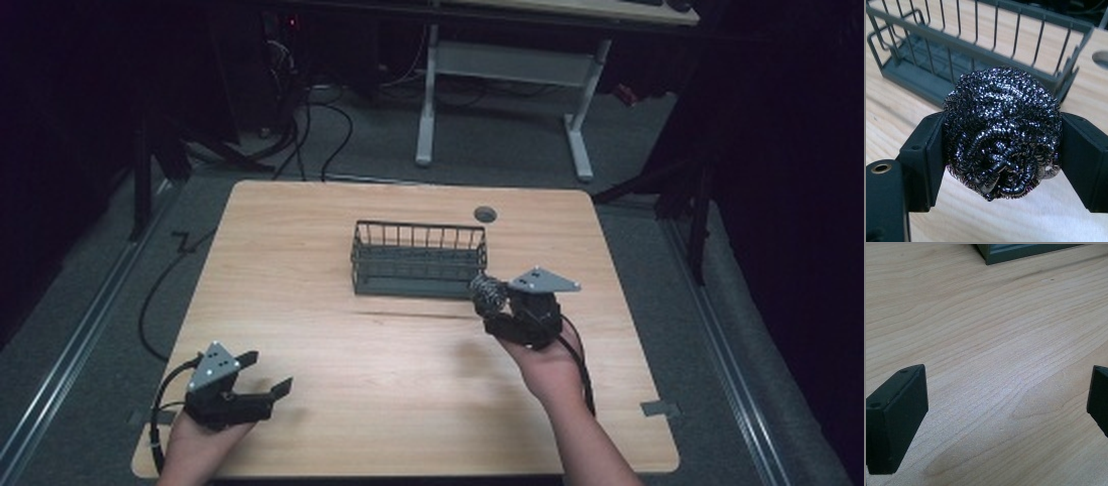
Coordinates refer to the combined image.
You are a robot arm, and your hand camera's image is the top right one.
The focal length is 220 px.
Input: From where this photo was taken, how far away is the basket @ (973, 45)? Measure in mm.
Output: 175 mm
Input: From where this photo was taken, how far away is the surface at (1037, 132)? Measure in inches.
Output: 3 in
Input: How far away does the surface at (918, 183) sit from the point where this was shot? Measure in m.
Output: 0.07 m
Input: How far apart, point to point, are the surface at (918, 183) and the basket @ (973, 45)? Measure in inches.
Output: 5 in
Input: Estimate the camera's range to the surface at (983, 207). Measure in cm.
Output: 20 cm
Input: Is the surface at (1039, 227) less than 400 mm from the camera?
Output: yes
